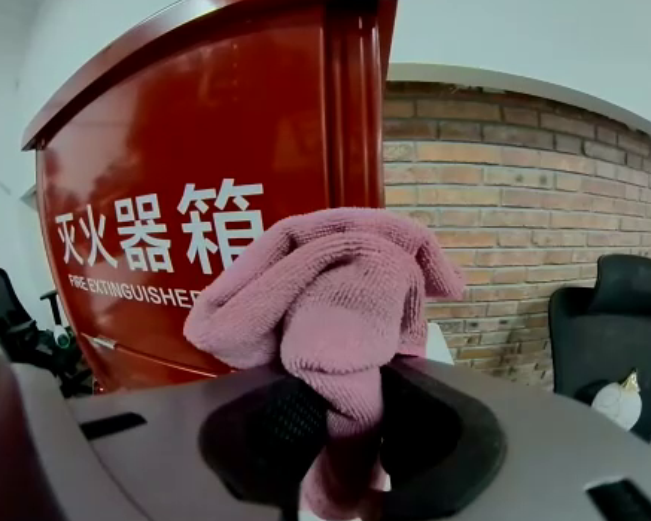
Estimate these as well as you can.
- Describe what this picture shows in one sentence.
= A gripper with black fingers holds a bunched pink cloth above a grey surface, with a red fire extinguisher box, a brick wall and black chairs behind it.
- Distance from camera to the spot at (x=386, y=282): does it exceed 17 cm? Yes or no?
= No
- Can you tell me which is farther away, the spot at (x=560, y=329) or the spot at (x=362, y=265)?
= spot at (x=560, y=329)
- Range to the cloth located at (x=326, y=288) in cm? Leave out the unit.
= 7.9
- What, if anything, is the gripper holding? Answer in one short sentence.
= The gripper is holding a pink cloth.
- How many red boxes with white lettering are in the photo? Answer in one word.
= One
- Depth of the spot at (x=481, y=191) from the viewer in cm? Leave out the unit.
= 47.3
